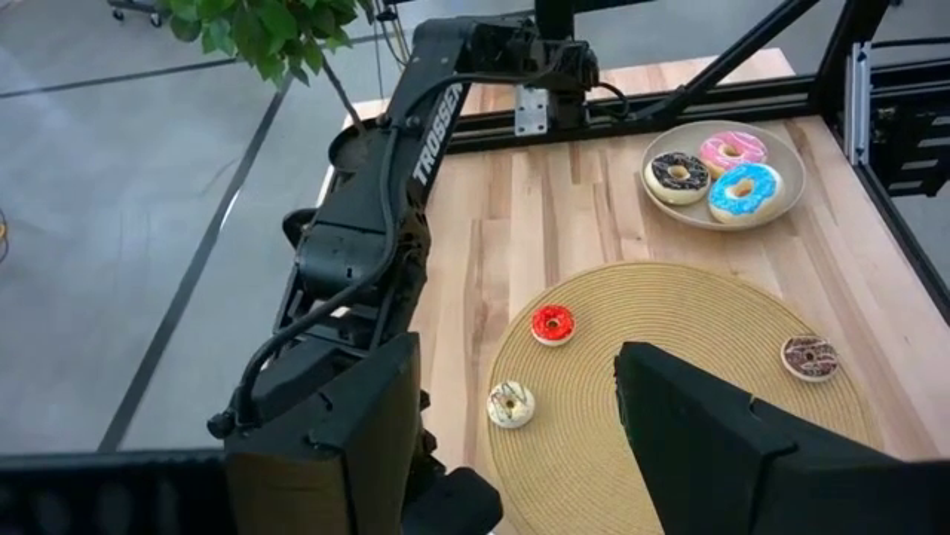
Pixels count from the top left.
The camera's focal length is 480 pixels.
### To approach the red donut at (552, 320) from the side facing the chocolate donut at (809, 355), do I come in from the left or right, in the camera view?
right

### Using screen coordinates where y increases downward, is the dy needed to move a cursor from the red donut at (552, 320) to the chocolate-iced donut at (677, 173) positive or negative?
negative

